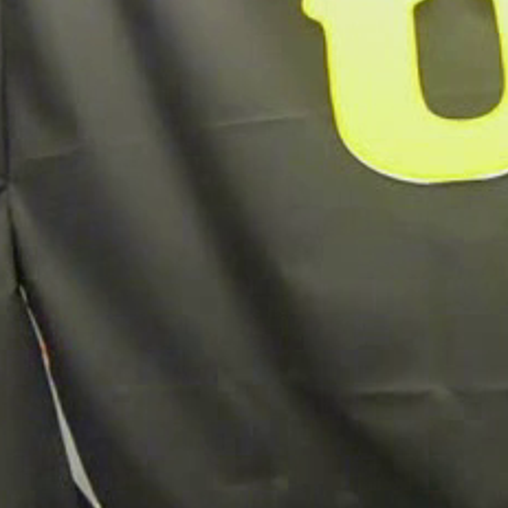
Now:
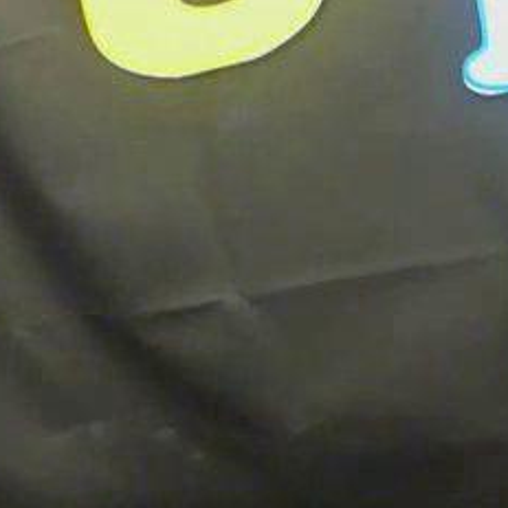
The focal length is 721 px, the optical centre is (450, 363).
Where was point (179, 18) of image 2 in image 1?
[426, 126]
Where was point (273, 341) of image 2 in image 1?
[471, 432]
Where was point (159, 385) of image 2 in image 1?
[352, 455]
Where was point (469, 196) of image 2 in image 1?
out of view
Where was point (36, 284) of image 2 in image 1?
[251, 348]
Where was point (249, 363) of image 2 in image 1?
[444, 448]
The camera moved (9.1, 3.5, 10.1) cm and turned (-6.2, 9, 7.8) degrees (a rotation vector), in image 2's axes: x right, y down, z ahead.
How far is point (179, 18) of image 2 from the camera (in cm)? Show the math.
Same point in image 1: (426, 126)
Lens distortion: too large to triangulate
Estimated depth ≈ 64.4 cm
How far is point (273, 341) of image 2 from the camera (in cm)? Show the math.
Same point in image 1: (471, 432)
Lens distortion: too large to triangulate
Estimated depth ≈ 79.5 cm
